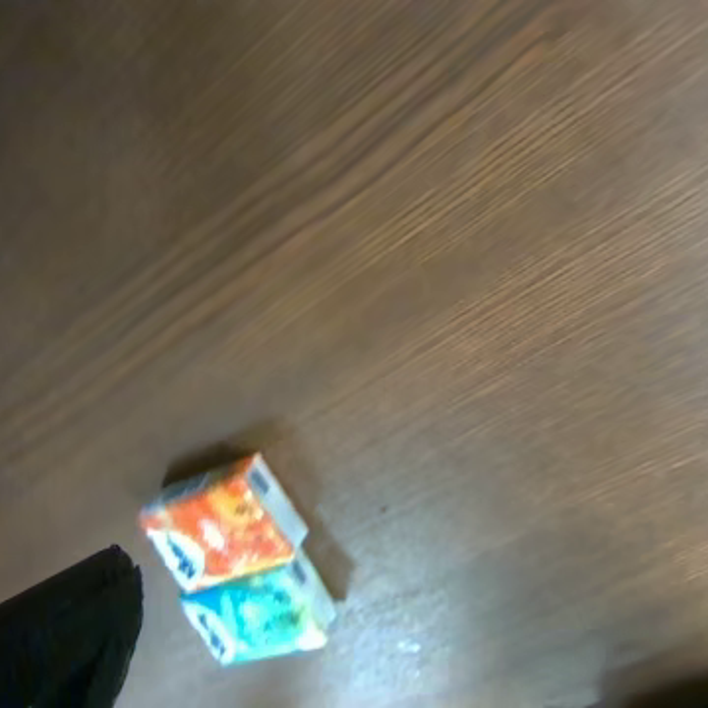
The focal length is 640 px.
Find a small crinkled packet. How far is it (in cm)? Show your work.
Location: (262, 616)
Endpoints: (202, 638), (327, 595)
Span in the image = √((327 − 202)² + (638 − 595)²) = 132 px
Real span ≈ 7.6 cm
Distance from the camera = focal length × real span / span in the image = 640 × 7.6 / 132 = 36.8 cm
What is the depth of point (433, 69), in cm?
24.1
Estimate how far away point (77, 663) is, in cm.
8.0
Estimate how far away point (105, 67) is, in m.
0.264
